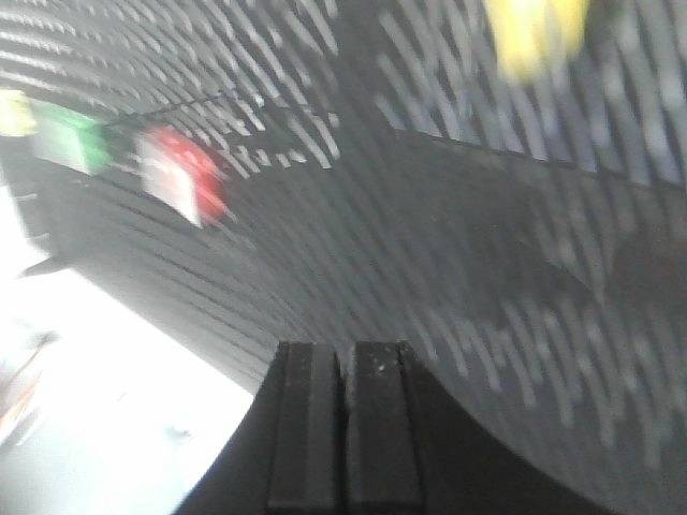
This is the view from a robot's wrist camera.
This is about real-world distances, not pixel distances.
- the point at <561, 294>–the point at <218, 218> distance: 20.9 cm.
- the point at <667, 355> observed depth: 19.0 cm.
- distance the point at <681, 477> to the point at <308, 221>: 19.6 cm.
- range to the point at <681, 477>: 20.6 cm.
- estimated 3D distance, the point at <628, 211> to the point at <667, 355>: 5.7 cm.
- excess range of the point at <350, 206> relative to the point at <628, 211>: 8.2 cm.
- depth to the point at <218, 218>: 33.2 cm.
